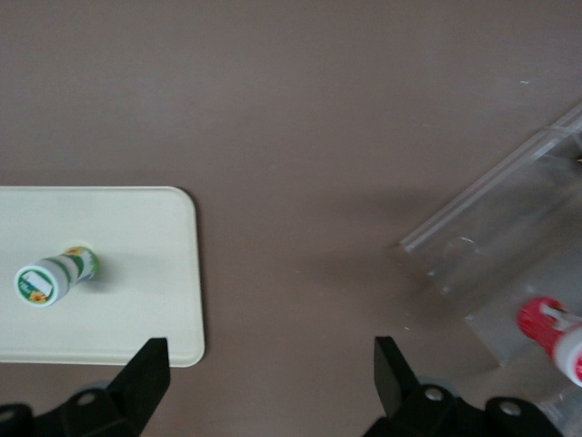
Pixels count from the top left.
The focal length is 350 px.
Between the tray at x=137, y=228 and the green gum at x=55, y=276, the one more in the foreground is the green gum.
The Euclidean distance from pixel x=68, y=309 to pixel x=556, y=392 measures 722 millimeters.
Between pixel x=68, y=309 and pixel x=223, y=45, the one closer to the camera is pixel x=223, y=45.
